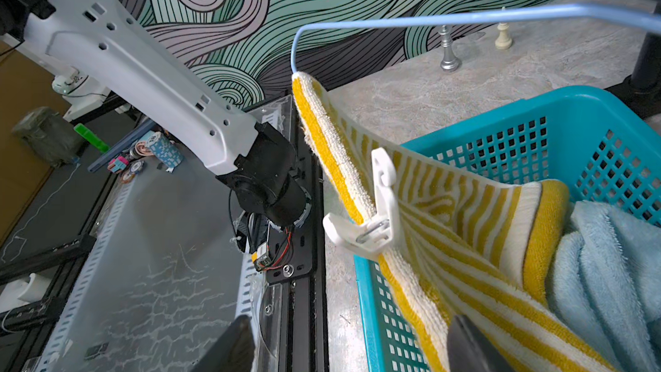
- Give me the range from the camera to the yellow-and-white striped towel at pixel (483, 229).
- Roughly 282 mm from the viewpoint.
- The light-blue towel at pixel (640, 293) - right of the hand or not?
- Yes.
- Horizontal alignment with the yellow-and-white striped towel at pixel (483, 229) requires moving which way, left or right?
- Right, judging by the image.
- Along the gripper's pointing direction, would the light-blue towel at pixel (640, 293) lie beyond a 170 mm advance?
- No.
